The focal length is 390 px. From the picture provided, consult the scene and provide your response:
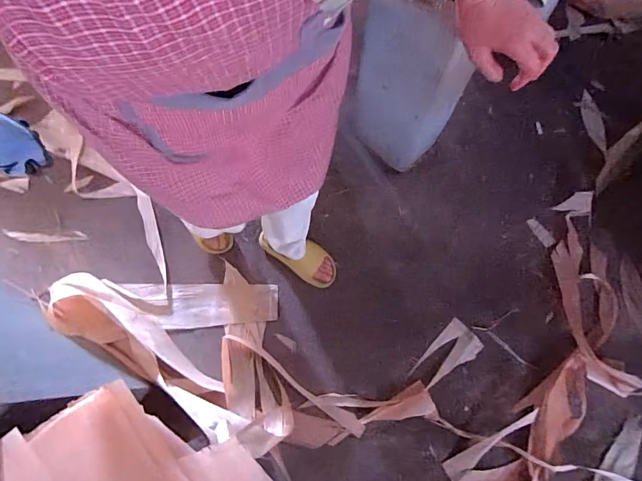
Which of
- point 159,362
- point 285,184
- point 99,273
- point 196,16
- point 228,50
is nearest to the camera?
point 196,16

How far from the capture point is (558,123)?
4.608 ft

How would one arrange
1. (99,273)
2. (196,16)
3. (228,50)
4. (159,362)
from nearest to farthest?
(196,16) → (228,50) → (159,362) → (99,273)

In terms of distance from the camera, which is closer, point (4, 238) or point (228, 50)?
point (228, 50)

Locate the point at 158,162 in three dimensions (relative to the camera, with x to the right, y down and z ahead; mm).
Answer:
(-211, -102, 504)

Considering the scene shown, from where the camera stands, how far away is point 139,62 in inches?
8.53

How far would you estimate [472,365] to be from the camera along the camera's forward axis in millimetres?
1131

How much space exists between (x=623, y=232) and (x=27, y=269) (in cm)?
202.7

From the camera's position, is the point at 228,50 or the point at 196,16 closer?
the point at 196,16

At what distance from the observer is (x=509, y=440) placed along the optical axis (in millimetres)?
1059

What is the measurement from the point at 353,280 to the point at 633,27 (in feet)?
4.978

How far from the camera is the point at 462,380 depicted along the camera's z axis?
3.659 ft

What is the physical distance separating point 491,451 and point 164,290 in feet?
3.383

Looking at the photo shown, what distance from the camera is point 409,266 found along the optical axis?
4.116 feet

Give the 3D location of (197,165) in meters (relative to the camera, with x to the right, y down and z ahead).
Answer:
(-0.176, -0.107, 0.554)

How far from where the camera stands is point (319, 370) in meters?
1.116

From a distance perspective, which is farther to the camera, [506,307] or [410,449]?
[506,307]

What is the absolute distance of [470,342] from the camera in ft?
3.750

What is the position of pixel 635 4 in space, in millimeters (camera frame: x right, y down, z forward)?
(1268, -953, 1567)

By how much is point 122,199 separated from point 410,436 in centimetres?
113.4

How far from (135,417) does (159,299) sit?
0.641 metres

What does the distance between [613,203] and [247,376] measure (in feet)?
5.163

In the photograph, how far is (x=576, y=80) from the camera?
4.690 feet
